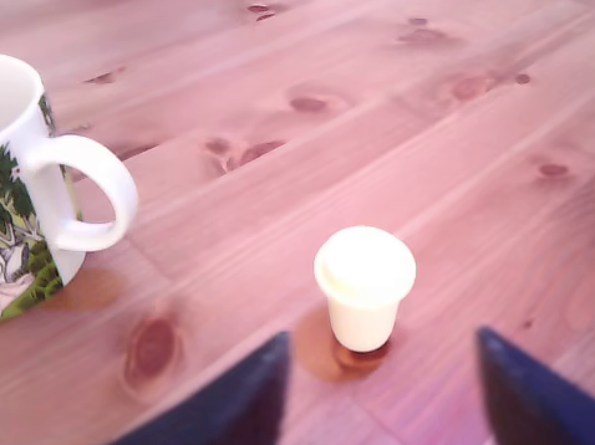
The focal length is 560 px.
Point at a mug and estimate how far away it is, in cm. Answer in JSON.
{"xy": [8, 187], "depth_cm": 19.2}
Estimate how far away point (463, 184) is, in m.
0.301
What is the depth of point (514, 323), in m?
0.235
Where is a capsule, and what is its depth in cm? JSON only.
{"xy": [365, 287], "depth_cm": 19.3}
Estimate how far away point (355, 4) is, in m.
0.469
